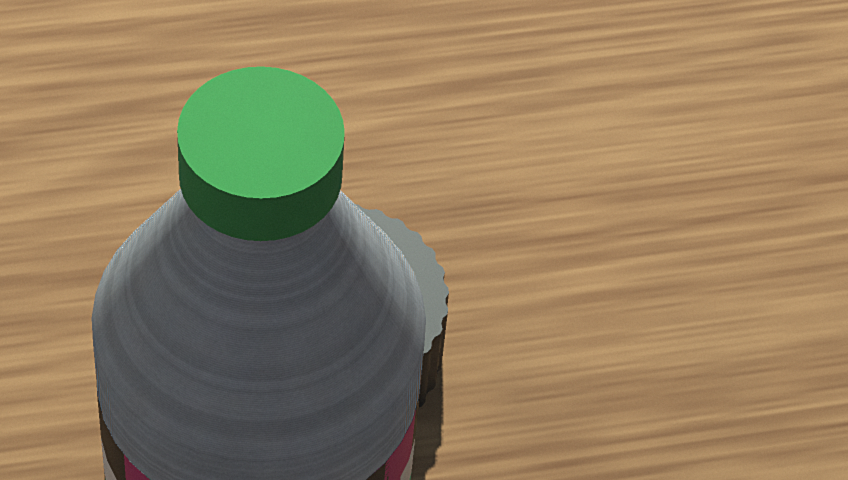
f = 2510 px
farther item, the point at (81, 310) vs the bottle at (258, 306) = the point at (81, 310)
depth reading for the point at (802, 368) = 667 millimetres
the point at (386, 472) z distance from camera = 510 millimetres
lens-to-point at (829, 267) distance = 687 millimetres
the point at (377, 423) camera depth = 488 millimetres
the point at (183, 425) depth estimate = 480 millimetres
